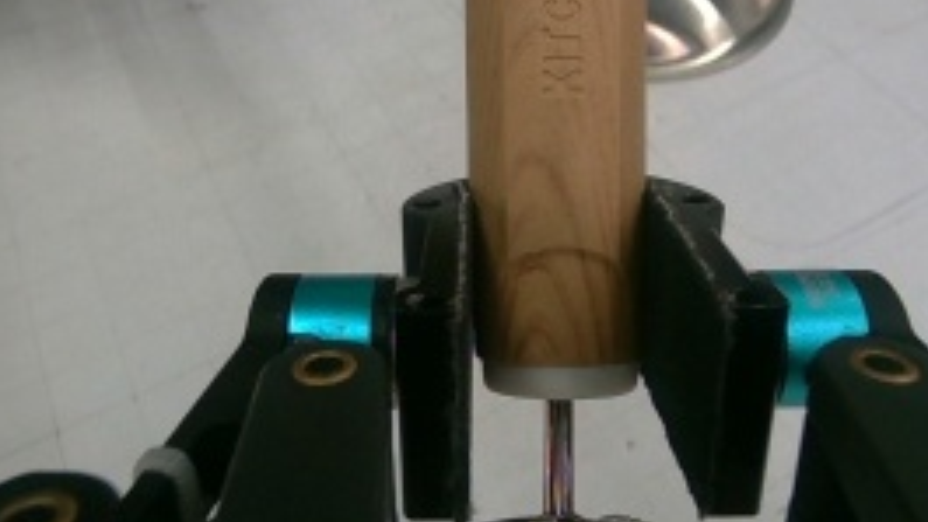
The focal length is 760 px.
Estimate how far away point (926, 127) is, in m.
0.294
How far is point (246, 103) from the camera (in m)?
0.311
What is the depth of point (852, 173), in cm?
28.2
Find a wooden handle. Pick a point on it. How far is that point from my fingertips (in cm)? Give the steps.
Where the fingertips would meet: pixel (535, 260), depth ≈ 11.2 cm
Wooden handle: pixel (558, 61), depth ≈ 9.7 cm
Forward = object depth - fingertip depth = 9.7 - 11.2 = -1.5 cm
Right of the fingertips ≈ 0.2 cm
Down from the fingertips ≈ -2.6 cm
Straight-line distance = √(forward² + right² + down²) = √((-1.5)² + 0.2² + (-2.6)²) = 3.0 cm
